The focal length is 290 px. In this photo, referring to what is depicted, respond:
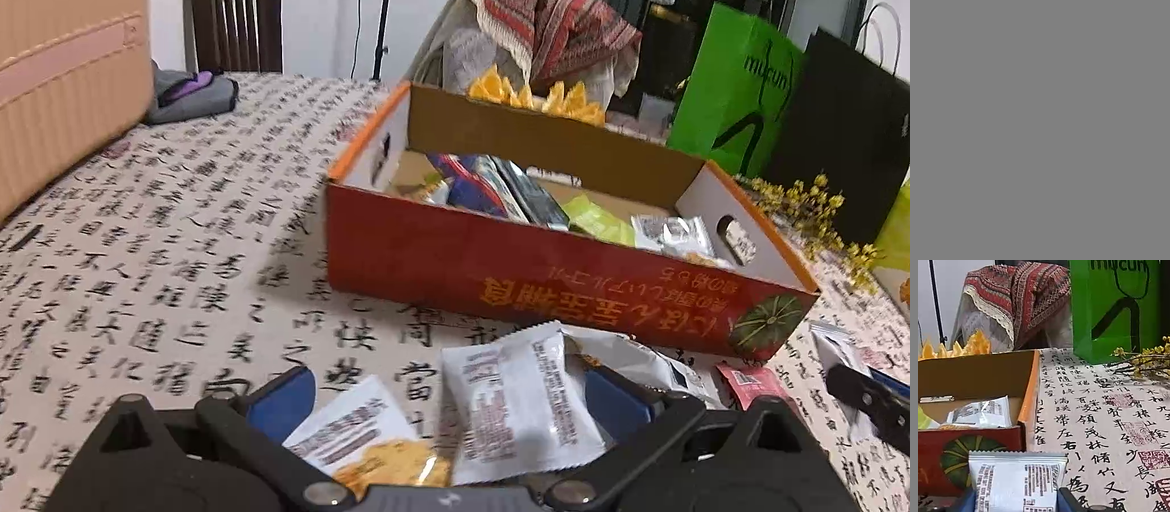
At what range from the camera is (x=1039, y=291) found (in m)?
1.127

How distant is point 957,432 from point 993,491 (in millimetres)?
89

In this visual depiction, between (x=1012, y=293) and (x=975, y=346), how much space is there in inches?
24.94

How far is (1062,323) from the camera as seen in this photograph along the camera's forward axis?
1.228m

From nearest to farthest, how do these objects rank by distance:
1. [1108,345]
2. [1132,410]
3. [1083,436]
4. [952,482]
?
[952,482], [1083,436], [1132,410], [1108,345]

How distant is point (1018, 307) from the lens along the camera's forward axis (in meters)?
1.120

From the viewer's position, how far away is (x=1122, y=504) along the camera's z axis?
0.220 metres

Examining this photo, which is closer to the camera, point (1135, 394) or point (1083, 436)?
point (1083, 436)

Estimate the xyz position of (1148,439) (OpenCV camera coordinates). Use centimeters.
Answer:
(11.7, 5.7, 31.0)

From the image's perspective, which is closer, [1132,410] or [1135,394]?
[1132,410]

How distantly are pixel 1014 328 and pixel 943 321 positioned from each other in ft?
2.649

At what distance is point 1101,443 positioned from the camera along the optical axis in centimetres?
31.0

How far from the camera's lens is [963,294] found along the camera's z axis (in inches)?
47.14

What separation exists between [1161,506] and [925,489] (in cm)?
20.2

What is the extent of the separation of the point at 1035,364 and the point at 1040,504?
23.5 centimetres

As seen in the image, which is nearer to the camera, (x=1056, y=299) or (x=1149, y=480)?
(x=1149, y=480)

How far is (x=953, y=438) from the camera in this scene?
208 mm

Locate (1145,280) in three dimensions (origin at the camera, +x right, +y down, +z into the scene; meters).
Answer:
(0.205, -0.216, 0.544)

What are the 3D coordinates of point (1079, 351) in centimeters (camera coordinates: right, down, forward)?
(7.5, -7.4, 62.0)

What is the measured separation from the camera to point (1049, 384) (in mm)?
481

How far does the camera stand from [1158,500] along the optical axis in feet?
0.722

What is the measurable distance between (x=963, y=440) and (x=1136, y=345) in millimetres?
476

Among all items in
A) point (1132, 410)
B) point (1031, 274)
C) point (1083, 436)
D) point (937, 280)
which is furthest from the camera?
point (937, 280)
